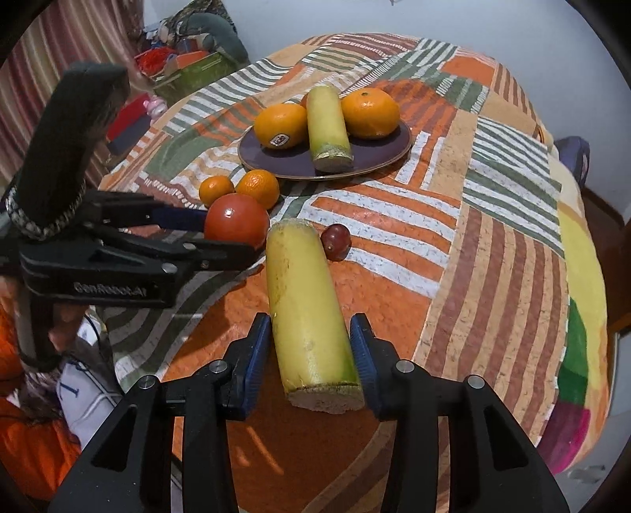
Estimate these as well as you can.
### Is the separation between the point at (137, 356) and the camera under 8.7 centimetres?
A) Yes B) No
B

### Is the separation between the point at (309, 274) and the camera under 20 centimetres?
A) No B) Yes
B

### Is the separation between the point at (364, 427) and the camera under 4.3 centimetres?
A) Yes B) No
B

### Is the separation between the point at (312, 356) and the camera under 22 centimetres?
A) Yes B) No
A

